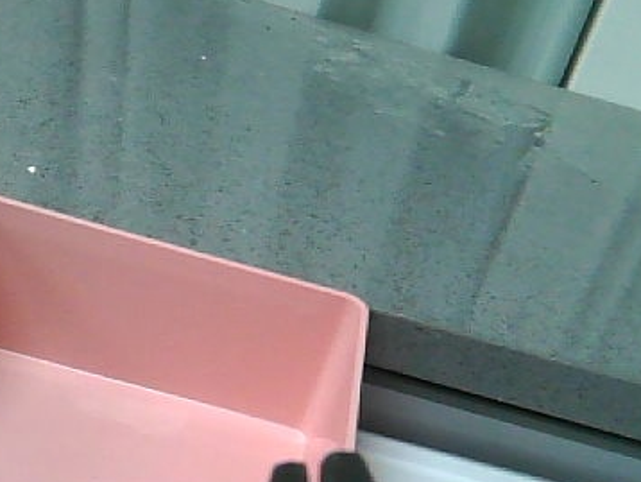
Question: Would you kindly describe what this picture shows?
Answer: It shows part of a pink, open-topped container beside a speckled grey slab, with a pale green ridged surface behind and two dark tips at the bottom edge.

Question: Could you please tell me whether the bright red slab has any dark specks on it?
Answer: The slab is actually grey rather than bright red, and it does have dark specks on it.

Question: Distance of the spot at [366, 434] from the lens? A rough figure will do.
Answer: 57 centimetres.

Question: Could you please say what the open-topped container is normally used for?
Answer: Holding or storing items.

